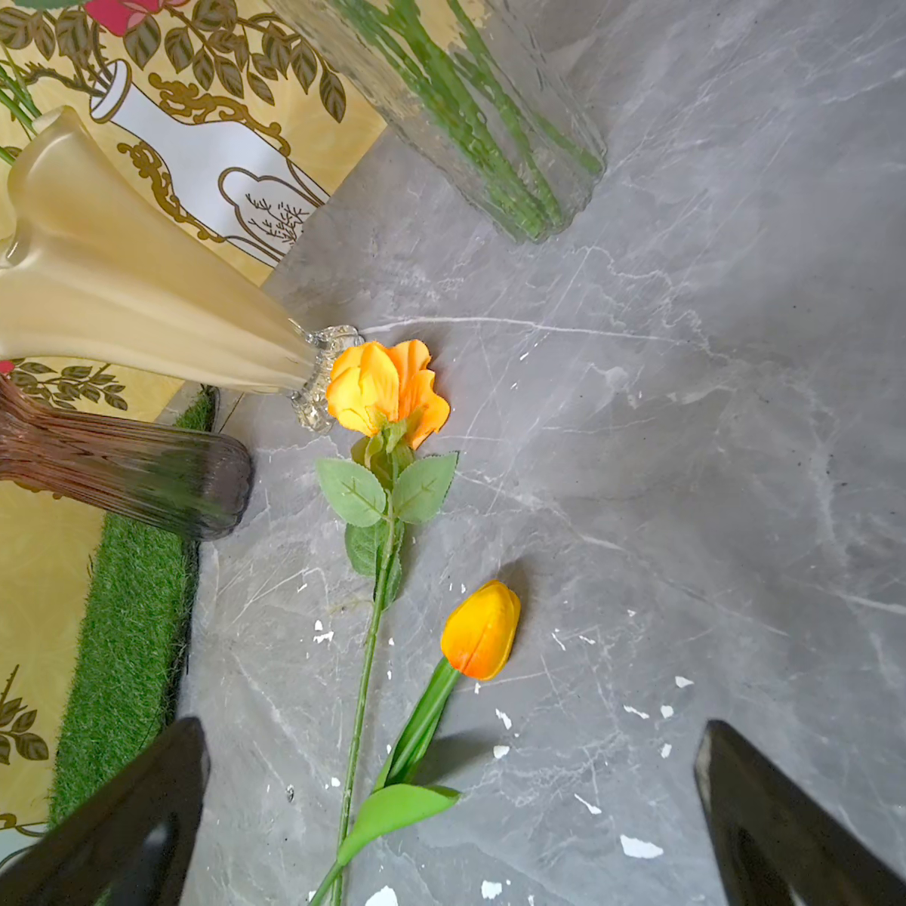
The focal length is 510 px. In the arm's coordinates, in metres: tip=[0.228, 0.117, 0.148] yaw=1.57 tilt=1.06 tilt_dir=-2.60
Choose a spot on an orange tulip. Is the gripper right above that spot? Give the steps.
Orange tulip: at (479, 633)
Where the gripper would land: (703, 713)
Gap right in the image ≈ -0.085 m
Gap up in the image ≈ 0.029 m
Image right, in the arm's axes = (cos(yaw), sin(yaw)) = (cos(1.57), sin(1.57)) = (0.001, 1.000)
Image up, in the arm's axes = (-sin(yaw), cos(yaw)) = (-1.000, 0.001)
Move = gap right × image right + gap up × image up = -0.085 × (0.001, 1.000) + 0.029 × (-1.000, 0.001) = (-0.029, -0.085) m
Target = tip + move = (0.228, 0.117) + (-0.029, -0.085) = (0.199, 0.032) m
Length of the move = √((-0.029)² + (-0.085)²) = 0.090 m
Lined up (within 0.02 m)? 0.090 ≥ 0.02, so no
